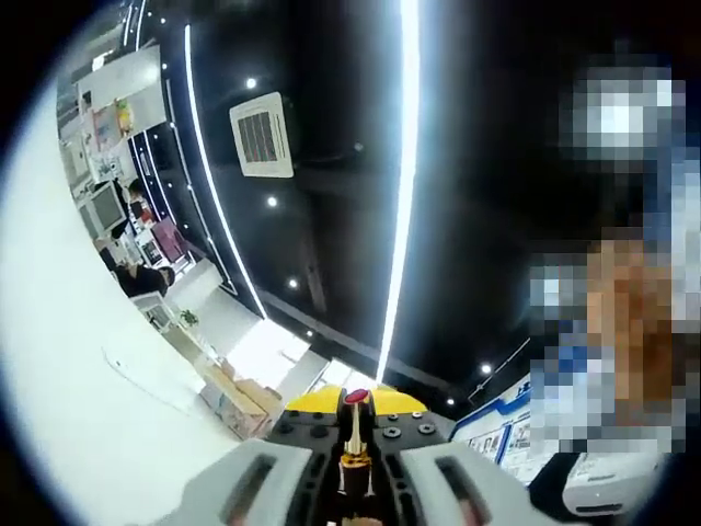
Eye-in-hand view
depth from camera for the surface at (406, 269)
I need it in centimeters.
263.2
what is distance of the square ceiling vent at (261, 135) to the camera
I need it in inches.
75.6
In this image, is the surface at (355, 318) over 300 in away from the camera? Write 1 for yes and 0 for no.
0
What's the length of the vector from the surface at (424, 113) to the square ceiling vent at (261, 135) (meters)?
1.606
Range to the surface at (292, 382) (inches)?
187.4
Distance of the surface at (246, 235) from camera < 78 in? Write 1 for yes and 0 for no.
0
